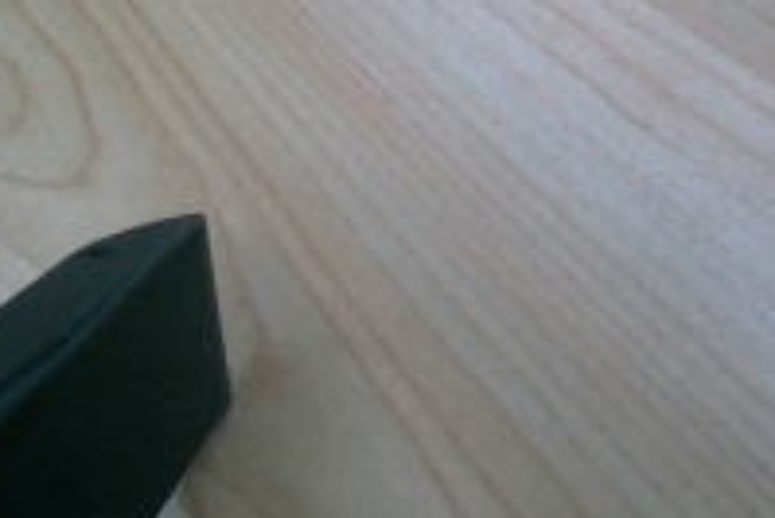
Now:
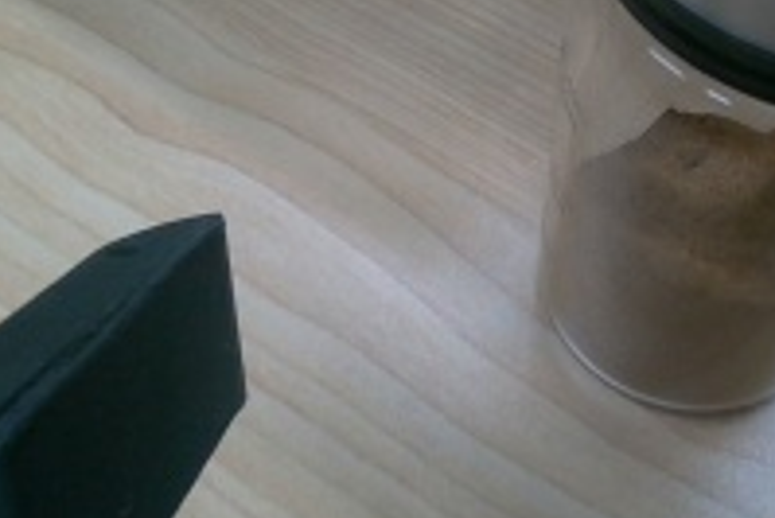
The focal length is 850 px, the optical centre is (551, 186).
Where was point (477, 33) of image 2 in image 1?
out of view
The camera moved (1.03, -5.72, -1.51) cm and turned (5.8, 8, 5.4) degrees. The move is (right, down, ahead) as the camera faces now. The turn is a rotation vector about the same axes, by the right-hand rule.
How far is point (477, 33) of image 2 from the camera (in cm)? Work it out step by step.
Same point in image 1: out of view, so can't triangulate
Depth ≈ 20.1 cm
